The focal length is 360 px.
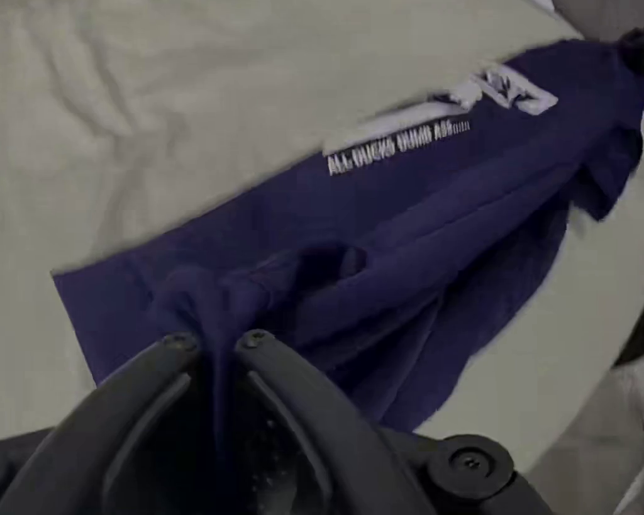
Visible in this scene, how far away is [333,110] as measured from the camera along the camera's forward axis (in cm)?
30.6

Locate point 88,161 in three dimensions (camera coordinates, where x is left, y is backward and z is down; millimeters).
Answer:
(184, -233, -71)

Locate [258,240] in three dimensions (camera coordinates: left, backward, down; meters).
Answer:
(0.041, -0.233, -0.011)

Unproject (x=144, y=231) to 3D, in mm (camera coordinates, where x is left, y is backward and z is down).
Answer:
(122, -227, -15)

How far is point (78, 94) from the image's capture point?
0.255m

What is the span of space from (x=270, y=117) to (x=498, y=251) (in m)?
0.211

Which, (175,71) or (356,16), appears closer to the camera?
(175,71)

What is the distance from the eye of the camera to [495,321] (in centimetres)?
24.0

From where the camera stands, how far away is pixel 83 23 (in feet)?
0.963

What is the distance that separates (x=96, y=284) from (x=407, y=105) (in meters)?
0.313

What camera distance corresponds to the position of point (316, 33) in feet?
1.153

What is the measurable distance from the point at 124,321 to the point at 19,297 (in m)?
0.089

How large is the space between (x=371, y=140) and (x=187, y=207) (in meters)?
0.153

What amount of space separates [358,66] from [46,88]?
330 millimetres

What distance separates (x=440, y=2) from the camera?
0.452 meters

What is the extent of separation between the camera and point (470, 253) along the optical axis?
211 millimetres

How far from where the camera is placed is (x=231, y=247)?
0.227 meters

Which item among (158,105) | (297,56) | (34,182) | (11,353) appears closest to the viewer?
(11,353)

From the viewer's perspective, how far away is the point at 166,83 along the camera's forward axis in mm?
281

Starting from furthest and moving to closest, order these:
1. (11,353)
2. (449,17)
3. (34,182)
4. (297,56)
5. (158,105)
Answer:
(449,17), (297,56), (158,105), (34,182), (11,353)

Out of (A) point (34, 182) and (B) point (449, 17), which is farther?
(B) point (449, 17)

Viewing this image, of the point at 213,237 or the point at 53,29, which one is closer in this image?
the point at 213,237
